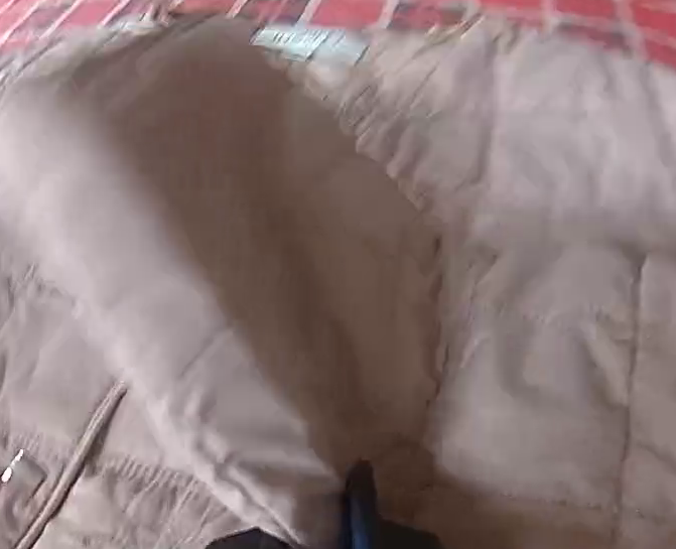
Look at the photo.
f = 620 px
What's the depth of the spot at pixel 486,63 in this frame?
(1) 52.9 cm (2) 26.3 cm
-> 2
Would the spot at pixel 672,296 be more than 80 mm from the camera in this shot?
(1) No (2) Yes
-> 2
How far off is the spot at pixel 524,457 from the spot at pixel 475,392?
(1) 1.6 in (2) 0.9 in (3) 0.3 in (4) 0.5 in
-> 2
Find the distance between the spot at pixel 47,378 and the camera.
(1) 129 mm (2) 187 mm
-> 2
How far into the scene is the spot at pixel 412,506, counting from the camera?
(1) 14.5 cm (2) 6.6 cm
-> 1
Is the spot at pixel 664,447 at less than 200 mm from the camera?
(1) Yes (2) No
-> 1
